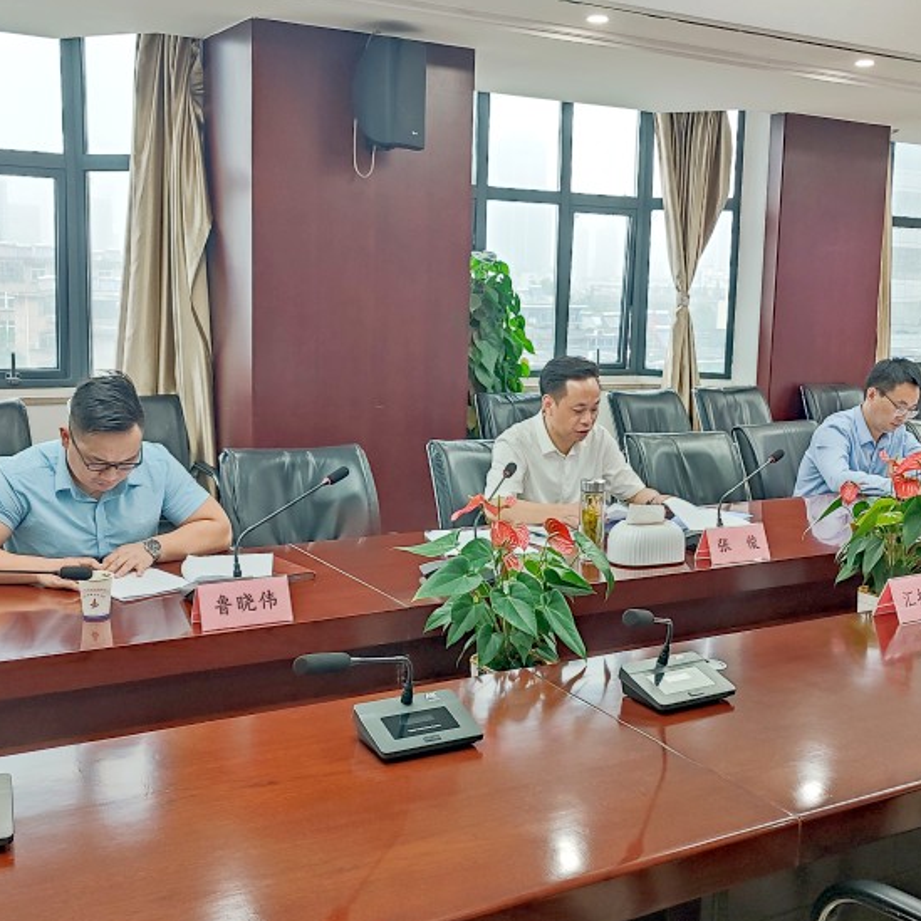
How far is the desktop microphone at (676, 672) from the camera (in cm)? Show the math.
Edge pixels: (624, 611), (729, 699)
True size across the view ≈ 25.9 cm
Size in pixels = √((729 − 624)² + (699 − 611)²) = 137 px
Focal length ≈ 1210 px
Depth = focal length × true size ÷ size in pixels = 1210 × 25.9 ÷ 137 = 228.8 cm
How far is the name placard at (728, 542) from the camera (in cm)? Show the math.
Edge pixels: (695, 553), (769, 545)
True size across the view ≈ 21.2 cm
Size in pixels = √((769 − 695)² + (553 − 545)²) = 74 px
Depth = focal length × true size ÷ size in pixels = 1210 × 21.2 ÷ 74 = 346.6 cm
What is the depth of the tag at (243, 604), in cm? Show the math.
Edge pixels: (194, 610), (291, 598)
True size across the view ≈ 21.2 cm
Size in pixels = √((291 − 194)² + (610 − 598)²) = 98 px
Depth = focal length × true size ÷ size in pixels = 1210 × 21.2 ÷ 98 = 261.8 cm
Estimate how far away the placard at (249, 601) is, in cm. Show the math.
Edge pixels: (193, 610), (291, 599)
True size across the view ≈ 21.4 cm
Size in pixels = √((291 − 193)² + (610 − 599)²) = 99 px
Depth = focal length × true size ÷ size in pixels = 1210 × 21.4 ÷ 99 = 261.6 cm
